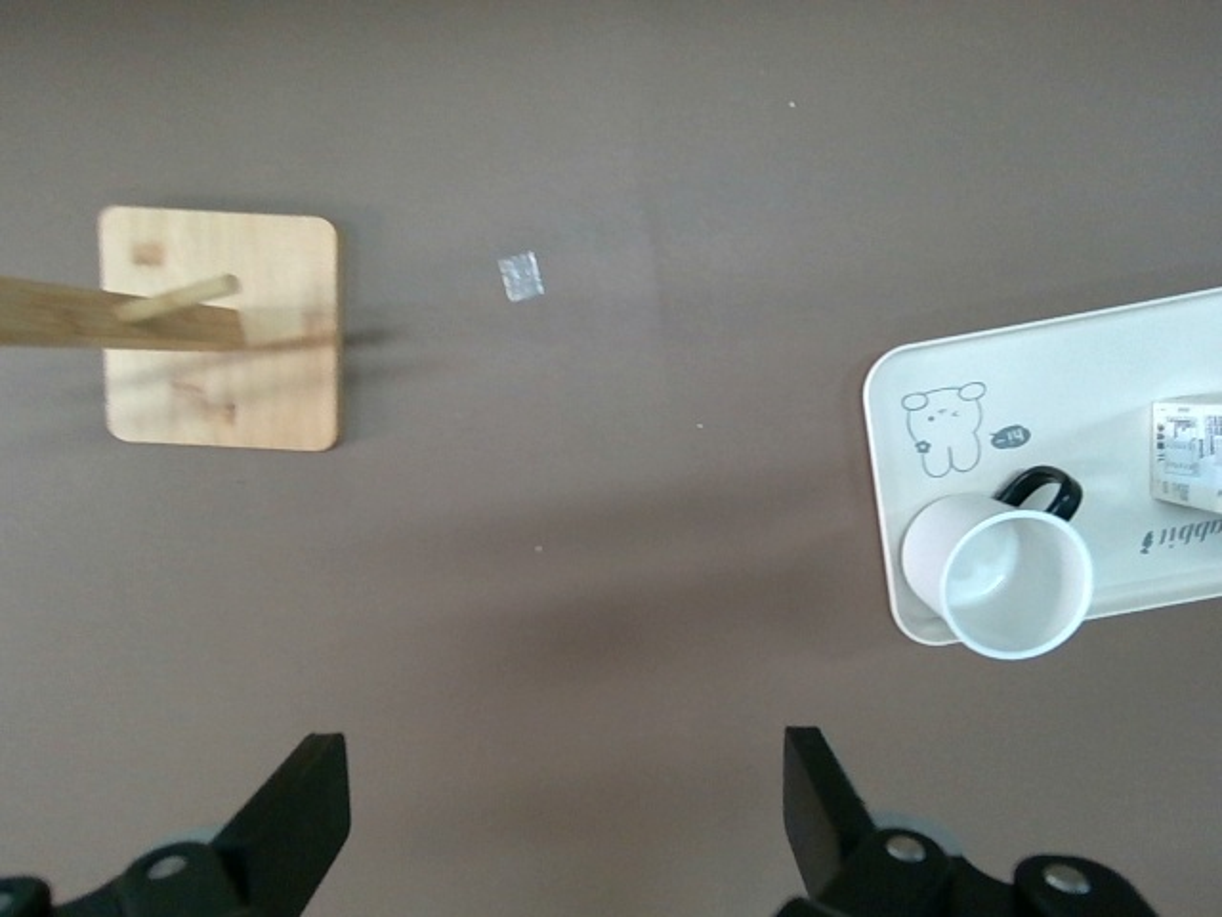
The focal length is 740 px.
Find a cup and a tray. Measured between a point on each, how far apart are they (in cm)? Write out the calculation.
Cup: pixel (1018, 583), depth ~ 53.6 cm
Tray: pixel (900, 413), depth ~ 52.4 cm
Gap in the image plane ~ 15.4 cm
Depth gap = 53.6 - 52.4 = 1.2 cm
Total distance = sqrt(gap in the image plane**2 + depth gap**2) = sqrt(15.4**2 + 1.2**2) = 15.4 cm
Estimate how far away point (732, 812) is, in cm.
56.6
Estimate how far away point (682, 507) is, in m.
0.534
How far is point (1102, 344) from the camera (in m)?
0.518
